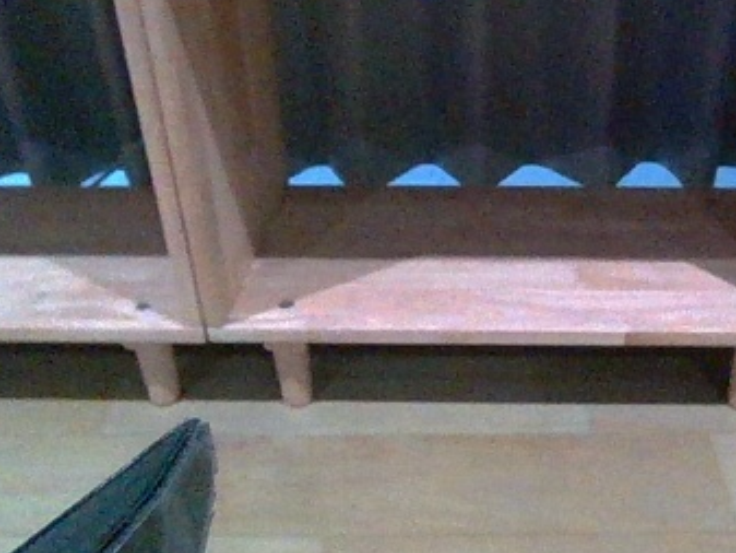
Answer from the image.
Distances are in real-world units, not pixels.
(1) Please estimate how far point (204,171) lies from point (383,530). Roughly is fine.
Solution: 35 centimeters.
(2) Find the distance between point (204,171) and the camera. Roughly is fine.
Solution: 80 centimeters.
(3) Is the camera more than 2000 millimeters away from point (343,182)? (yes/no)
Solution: No.
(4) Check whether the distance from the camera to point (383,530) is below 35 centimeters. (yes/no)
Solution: No.
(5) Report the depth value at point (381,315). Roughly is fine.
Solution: 86 centimeters.
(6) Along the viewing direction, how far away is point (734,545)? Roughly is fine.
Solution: 71 centimeters.
